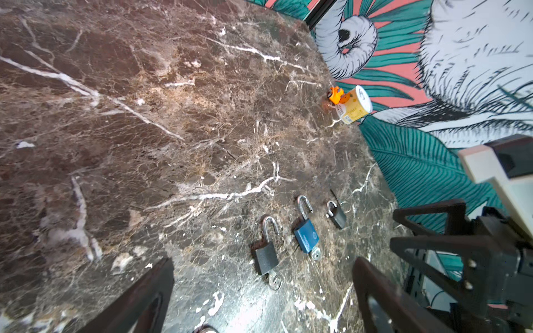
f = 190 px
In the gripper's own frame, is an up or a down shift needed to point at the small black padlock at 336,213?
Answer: Down.
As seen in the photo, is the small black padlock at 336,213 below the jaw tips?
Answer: No.
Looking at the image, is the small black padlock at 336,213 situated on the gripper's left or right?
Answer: Right.
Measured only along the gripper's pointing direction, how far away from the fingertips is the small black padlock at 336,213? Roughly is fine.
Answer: 21 cm.
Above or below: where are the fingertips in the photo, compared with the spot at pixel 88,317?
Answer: Above.
